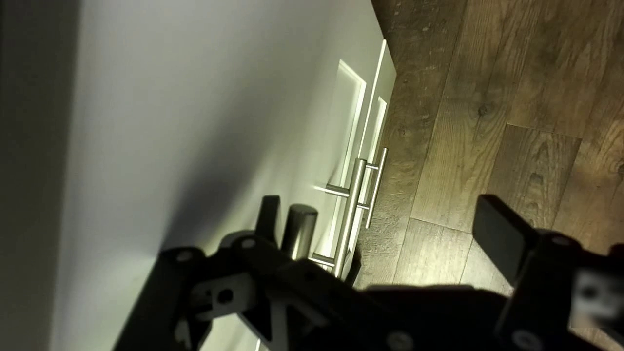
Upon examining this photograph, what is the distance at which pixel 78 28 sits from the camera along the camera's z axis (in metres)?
0.069

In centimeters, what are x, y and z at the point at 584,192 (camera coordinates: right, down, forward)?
(60.7, 3.8, 80.4)

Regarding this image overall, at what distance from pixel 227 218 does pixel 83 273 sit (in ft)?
0.236

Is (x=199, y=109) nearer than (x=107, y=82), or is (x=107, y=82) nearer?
(x=107, y=82)

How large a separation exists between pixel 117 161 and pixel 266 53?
0.089m

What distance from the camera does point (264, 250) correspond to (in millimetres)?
113

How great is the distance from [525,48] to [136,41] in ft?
3.041

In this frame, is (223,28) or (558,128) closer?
(223,28)

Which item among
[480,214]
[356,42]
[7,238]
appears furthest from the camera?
[356,42]

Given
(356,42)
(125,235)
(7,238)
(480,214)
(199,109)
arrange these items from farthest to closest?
(356,42), (480,214), (199,109), (125,235), (7,238)

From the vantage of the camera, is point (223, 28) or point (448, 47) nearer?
point (223, 28)

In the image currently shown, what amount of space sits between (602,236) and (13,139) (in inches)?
40.58

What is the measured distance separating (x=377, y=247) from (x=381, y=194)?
0.144m

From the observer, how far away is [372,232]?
0.951m

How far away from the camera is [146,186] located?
10.0 cm

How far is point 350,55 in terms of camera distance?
334 millimetres

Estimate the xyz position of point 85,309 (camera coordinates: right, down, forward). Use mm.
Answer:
(-56, 33, 87)

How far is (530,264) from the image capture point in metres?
0.097

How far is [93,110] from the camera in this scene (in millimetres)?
77

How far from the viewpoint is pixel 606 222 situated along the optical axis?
0.800m

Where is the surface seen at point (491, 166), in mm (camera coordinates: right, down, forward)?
(421, -23, 853)

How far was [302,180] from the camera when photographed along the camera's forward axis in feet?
0.869

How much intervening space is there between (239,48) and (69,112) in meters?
0.074
